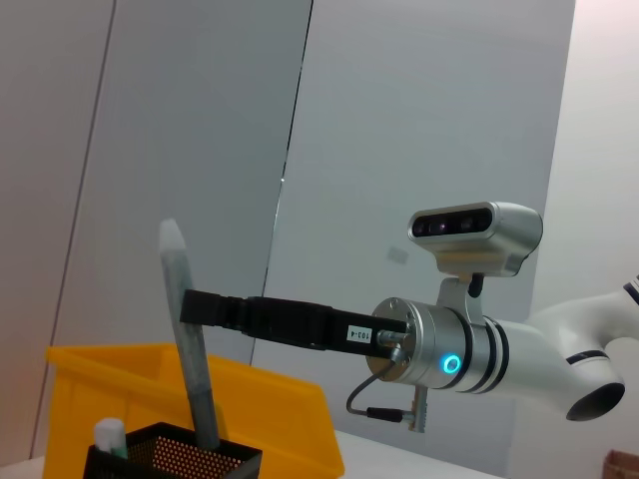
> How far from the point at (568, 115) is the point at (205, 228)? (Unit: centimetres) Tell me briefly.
The distance separating the point at (205, 228) and the point at (568, 115) is roughly 220.2 cm.
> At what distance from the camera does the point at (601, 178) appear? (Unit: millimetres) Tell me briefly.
The distance from the camera to the point at (601, 178) is 2525 mm.
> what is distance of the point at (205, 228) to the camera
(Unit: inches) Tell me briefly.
The camera sees the point at (205, 228) at a depth of 30.9 in.
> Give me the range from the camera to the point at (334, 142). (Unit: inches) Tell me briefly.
The z-distance from the camera to the point at (334, 142) is 37.7 in.
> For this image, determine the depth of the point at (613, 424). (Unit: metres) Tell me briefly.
From the lens, the point at (613, 424) is about 2.575 m away.
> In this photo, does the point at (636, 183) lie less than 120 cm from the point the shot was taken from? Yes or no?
No.
